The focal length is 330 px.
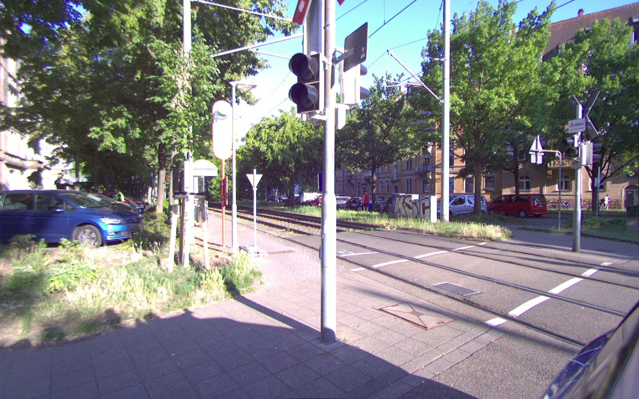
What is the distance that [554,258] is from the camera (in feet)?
25.2

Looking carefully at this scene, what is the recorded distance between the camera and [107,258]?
6.63 metres

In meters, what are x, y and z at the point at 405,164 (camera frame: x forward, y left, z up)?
(53.23, -14.49, 4.92)

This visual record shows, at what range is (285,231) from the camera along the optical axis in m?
14.8

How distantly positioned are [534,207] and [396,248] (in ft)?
75.7

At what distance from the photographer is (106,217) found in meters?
8.76

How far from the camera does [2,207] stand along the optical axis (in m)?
8.95

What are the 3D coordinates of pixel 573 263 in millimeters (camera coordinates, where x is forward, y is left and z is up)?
(7025, -5490, -1382)

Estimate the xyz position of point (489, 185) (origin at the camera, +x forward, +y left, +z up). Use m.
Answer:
(43.57, -22.92, 1.33)

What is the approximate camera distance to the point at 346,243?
10139mm

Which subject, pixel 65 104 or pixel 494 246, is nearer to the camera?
pixel 494 246

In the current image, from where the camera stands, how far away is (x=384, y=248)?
909 cm

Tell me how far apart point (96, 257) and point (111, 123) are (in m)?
8.50

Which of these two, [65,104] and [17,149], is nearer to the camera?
[65,104]

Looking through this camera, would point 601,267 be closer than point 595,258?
Yes

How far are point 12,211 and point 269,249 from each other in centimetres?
700

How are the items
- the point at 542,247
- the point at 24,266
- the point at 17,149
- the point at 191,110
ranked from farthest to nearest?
the point at 17,149 > the point at 542,247 > the point at 191,110 > the point at 24,266

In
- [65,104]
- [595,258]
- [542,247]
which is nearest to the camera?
[595,258]

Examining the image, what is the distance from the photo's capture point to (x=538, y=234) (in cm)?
1223

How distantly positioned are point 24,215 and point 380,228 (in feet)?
39.7

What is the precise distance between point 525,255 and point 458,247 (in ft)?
5.57

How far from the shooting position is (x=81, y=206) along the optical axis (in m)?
8.92

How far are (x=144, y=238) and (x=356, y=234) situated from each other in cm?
682
